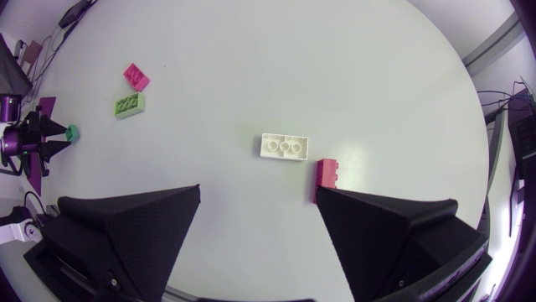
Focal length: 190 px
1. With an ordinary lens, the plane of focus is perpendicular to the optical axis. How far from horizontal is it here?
8°.
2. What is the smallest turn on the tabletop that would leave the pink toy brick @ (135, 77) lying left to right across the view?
39°.
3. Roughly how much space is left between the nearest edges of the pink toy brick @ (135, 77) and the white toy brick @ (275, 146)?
239 mm.
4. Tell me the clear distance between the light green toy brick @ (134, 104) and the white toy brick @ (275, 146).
215 mm.
